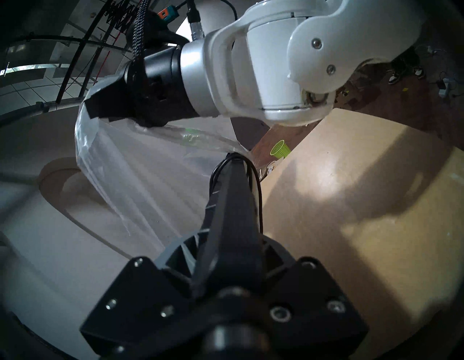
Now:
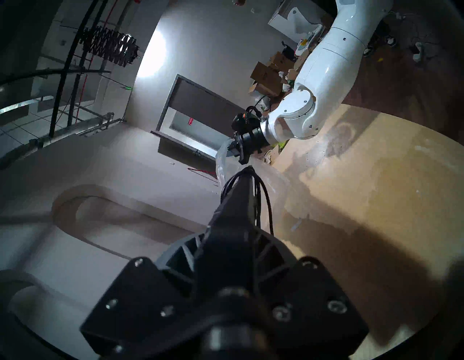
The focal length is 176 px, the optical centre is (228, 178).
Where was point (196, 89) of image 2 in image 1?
hidden
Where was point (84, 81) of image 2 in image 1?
[105, 57]
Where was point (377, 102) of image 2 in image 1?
hidden
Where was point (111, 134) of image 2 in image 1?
hidden
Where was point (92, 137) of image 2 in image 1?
hidden
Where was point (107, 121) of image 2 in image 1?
hidden
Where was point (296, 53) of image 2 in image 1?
hidden
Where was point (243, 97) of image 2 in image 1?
hidden
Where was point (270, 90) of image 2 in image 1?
hidden
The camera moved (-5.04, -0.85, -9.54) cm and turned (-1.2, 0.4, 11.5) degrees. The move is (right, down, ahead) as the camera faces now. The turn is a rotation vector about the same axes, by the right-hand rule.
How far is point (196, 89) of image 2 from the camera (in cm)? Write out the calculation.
In image 1: hidden, so can't triangulate
Estimated depth ≈ 382.7 cm
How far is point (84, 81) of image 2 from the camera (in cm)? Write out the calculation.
In image 1: (105, 57)
Lens distortion: too large to triangulate
Estimated depth ≈ 434.6 cm
